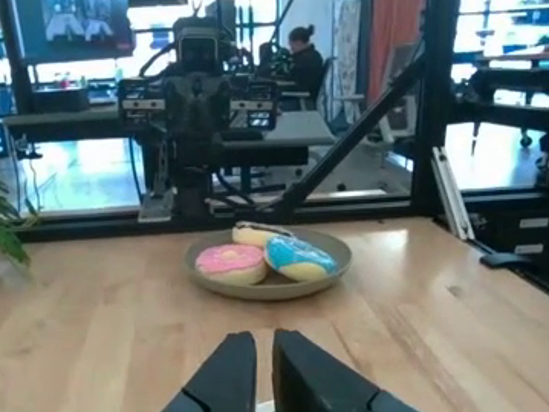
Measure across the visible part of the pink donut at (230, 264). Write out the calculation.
True span ≈ 7.9 cm
Edges: (196, 264), (265, 264)
Apparent span = 265 - 196 = 69 px
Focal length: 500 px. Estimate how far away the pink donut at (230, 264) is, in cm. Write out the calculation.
Depth = focal length * true span / apparent span = 500 * 7.9 / 69 = 57.2 cm
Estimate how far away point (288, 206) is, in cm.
78.3
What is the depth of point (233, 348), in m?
0.095
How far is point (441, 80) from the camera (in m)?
0.719
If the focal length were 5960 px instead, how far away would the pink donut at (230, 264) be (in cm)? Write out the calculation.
Depth = focal length * true span / apparent span = 5960 * 7.9 / 69 = 682.4 cm
